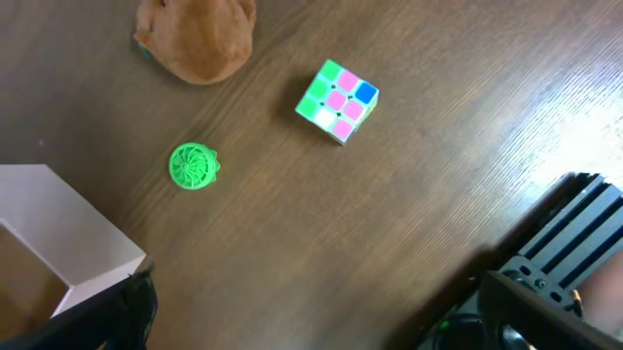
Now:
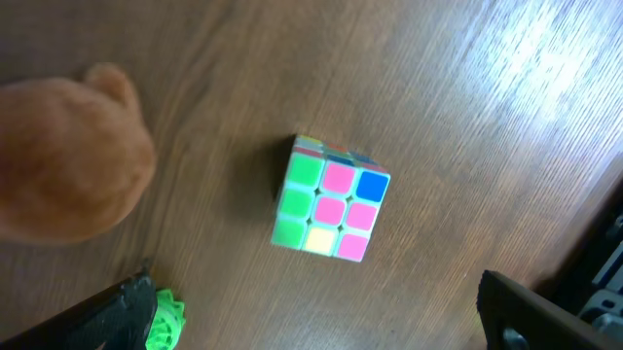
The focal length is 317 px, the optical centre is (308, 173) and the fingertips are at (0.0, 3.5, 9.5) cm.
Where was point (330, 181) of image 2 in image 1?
[342, 81]
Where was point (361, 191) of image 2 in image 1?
[358, 94]
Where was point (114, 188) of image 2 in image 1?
[227, 48]
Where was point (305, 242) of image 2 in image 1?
[315, 116]
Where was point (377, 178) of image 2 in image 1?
[370, 89]
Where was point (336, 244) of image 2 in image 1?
[333, 124]
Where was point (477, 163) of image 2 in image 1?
[450, 133]
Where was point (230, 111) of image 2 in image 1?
[302, 49]
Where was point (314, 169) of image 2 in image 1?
[336, 72]
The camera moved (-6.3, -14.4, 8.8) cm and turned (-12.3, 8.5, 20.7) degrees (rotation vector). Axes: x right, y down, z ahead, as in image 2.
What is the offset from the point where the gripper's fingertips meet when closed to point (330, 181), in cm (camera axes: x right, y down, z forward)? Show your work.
Match in image 1: (342, 81)
Lens distortion: small
Without the rotation = (342, 81) rotated by (12.3, -8.5, -20.7) degrees = (246, 4)
Shift in y = 4 − 181 = -177 px
Pixels from centre = 4 − 173 = -169 px
Depth = (focal length × move down − pixels from centre × move ahead) / shift = (317 × (-14.4) − (-169) × 8.8) / (-177) = (-4564.8 − (-1487.2)) / (-177) = -3077.6 / (-177) = 17.4 cm
Right of the camera = (x − centre x) × depth / focal length = (330 − 308) × 17.4 / 317 = 1.2 cm
Down from the camera = (y − centre y) × depth / focal length = (181 − 173) × 17.4 / 317 = 0.4 cm
From the fingertips = (right, down, depth) − fingertips = (1.2, 0.4, 17.4) − (0.0, 3.5, 9.5) = (1.2, -3.1, 7.9) cm
Between the fingers? no
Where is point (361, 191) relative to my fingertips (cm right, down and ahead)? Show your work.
Match in image 1: (358, 94)
Lens distortion: small
Without the rotation = (358, 94) rotated by (12.3, -8.5, -20.7) degrees = (267, 13)
Shift in y = 13 − 191 = -178 px
Pixels from centre = 13 − 173 = -160 px
Depth = (focal length × move down − pixels from centre × move ahead) / shift = (317 × (-14.4) − (-160) × 8.8) / (-178) = (-4564.8 − (-1408)) / (-178) = -3156.8 / (-178) = 17.7 cm
Right of the camera = (x − centre x) × depth / focal length = (361 − 308) × 17.7 / 317 = 3.0 cm
Down from the camera = (y − centre y) × depth / focal length = (191 − 173) × 17.7 / 317 = 1.0 cm
From the fingertips = (right, down, depth) − fingertips = (3.0, 1.0, 17.7) − (0.0, 3.5, 9.5) = (3.0, -2.5, 8.2) cm
Between the fingers? no
